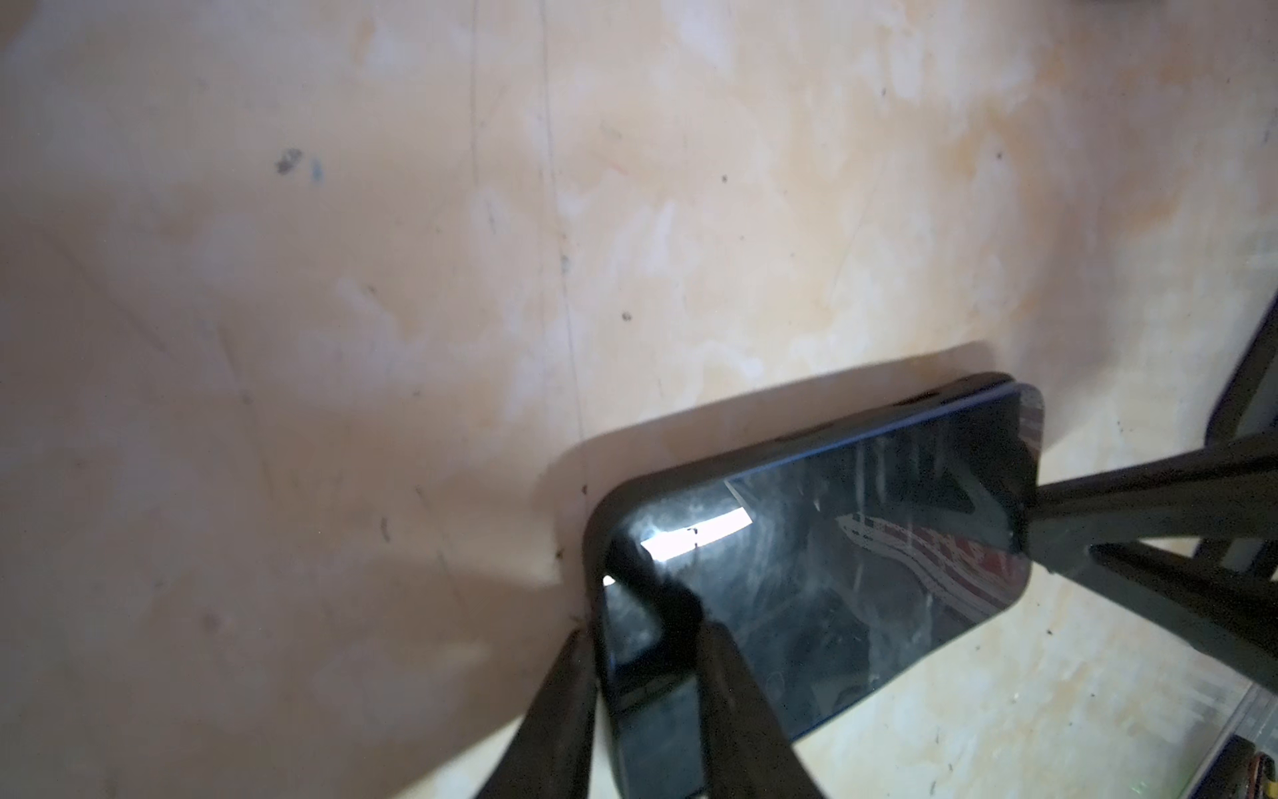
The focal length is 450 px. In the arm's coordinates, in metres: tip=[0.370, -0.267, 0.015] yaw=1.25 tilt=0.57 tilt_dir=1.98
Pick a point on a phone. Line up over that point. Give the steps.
Phone: at (836, 536)
Where the gripper would land: (643, 651)
Gap right in the image ≈ 0.053 m
Gap up in the image ≈ 0.015 m
Image right, in the arm's axes = (cos(yaw), sin(yaw)) = (cos(1.25), sin(1.25)) = (0.315, 0.949)
Image up, in the arm's axes = (-sin(yaw), cos(yaw)) = (-0.949, 0.315)
Move = gap right × image right + gap up × image up = 0.053 × (0.315, 0.949) + 0.015 × (-0.949, 0.315) = (0.002, 0.055) m
Target = tip + move = (0.370, -0.267) + (0.002, 0.055) = (0.372, -0.212) m
Length of the move = √(0.002² + 0.055²) = 0.055 m
Lined up before moving (within 0.02 m)? 0.055 ≥ 0.02, so no
